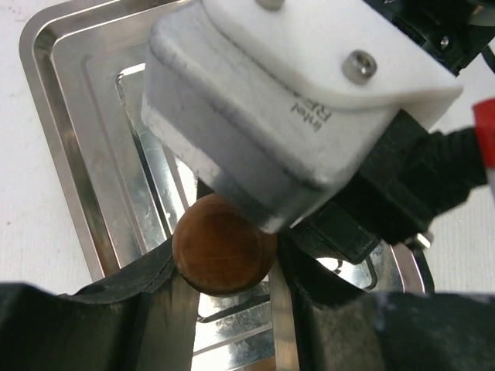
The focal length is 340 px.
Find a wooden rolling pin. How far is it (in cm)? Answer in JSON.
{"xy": [223, 251], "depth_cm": 9.9}
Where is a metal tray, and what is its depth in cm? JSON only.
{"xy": [128, 185], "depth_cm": 27.8}
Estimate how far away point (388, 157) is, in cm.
6.2
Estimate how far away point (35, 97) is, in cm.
27.6
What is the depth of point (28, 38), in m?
0.278
